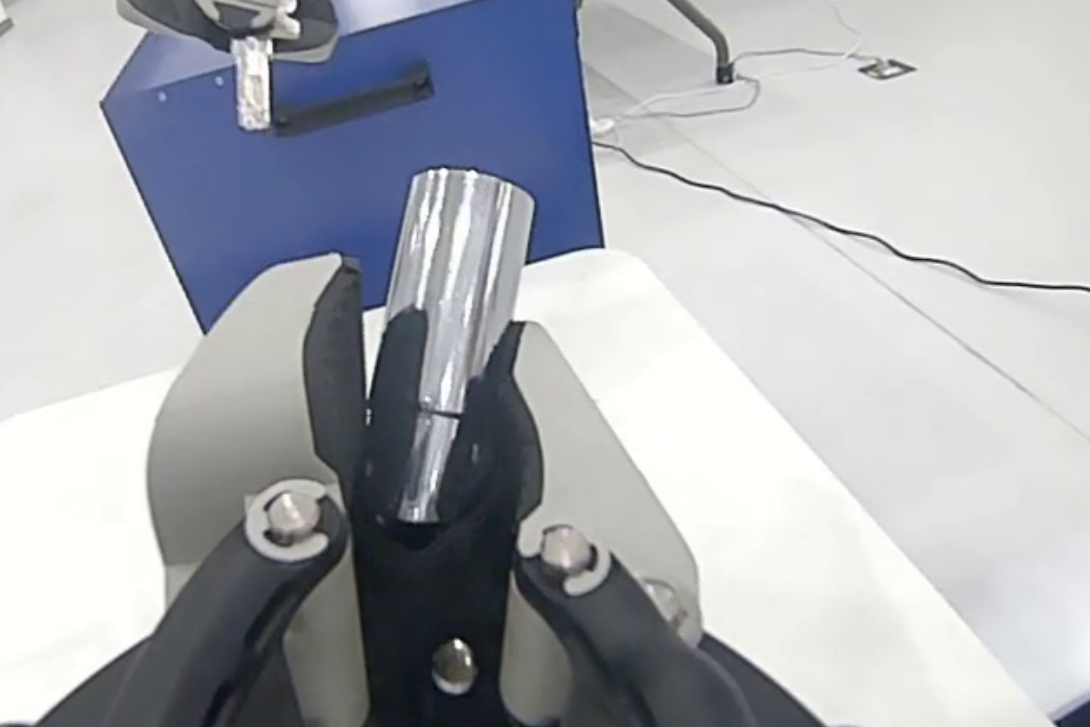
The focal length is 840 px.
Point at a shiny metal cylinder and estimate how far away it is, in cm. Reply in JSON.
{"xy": [467, 226], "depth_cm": 11.9}
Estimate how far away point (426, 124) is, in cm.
72.3
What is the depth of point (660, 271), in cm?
184.4
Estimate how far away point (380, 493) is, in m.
0.109
